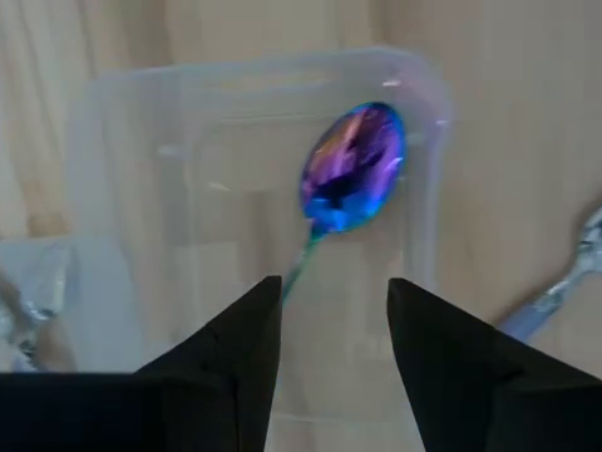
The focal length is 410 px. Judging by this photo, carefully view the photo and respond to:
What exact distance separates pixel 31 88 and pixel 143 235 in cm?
10.8

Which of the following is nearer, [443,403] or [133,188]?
[443,403]

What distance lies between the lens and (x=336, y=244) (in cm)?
21.6

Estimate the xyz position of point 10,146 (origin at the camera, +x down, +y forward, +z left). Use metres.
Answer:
(-0.048, 0.246, 0.176)

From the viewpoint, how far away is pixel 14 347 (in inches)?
10.35

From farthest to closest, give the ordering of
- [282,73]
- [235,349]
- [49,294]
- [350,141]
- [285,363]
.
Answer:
[49,294], [285,363], [282,73], [350,141], [235,349]

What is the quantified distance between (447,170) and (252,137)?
0.332 ft

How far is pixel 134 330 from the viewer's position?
24.4 centimetres

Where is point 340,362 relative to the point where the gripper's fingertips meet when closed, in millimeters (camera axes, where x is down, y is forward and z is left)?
(55, 115, -11)

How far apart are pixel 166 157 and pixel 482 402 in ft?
0.674

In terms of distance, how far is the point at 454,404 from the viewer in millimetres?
71

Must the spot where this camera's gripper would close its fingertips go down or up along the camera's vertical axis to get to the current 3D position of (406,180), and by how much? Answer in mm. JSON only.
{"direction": "up", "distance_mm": 43}

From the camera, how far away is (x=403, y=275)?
0.693ft

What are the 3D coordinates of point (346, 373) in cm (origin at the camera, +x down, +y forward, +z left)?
(8.2, 22.4, -2.6)

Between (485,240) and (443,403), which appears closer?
(443,403)

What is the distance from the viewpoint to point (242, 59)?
212 millimetres

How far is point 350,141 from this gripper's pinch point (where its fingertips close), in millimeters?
94

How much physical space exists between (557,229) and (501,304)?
0.046 metres

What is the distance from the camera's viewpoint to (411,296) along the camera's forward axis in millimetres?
93

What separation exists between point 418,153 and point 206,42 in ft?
0.410

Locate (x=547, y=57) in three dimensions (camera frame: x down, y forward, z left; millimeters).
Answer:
(-78, 185, -114)

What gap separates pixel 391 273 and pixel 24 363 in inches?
9.53

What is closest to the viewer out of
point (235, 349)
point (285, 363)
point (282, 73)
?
point (235, 349)

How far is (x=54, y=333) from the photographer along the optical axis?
256 millimetres

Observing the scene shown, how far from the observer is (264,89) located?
212 millimetres

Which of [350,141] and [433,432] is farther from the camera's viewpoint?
[350,141]

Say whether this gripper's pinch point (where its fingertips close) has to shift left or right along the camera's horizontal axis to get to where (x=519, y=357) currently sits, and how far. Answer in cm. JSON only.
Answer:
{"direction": "right", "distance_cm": 2.4}
